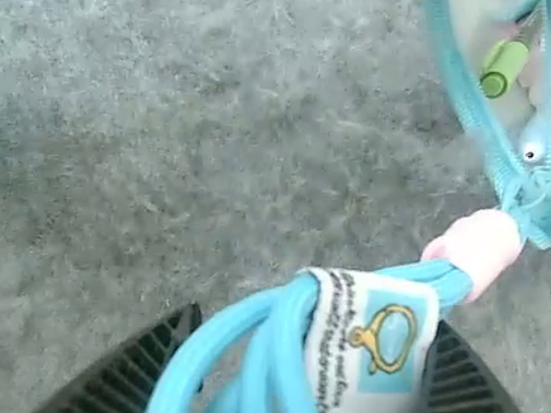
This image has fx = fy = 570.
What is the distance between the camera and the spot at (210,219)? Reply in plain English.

Depth: 27.6 cm.

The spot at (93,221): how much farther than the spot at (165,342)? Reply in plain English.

Close to 13.9 cm.

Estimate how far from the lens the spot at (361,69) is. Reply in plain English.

32.4 cm from the camera.

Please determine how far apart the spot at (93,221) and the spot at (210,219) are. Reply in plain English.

Close to 5.5 cm.

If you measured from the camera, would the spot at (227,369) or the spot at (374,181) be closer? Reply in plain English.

That's the spot at (227,369).

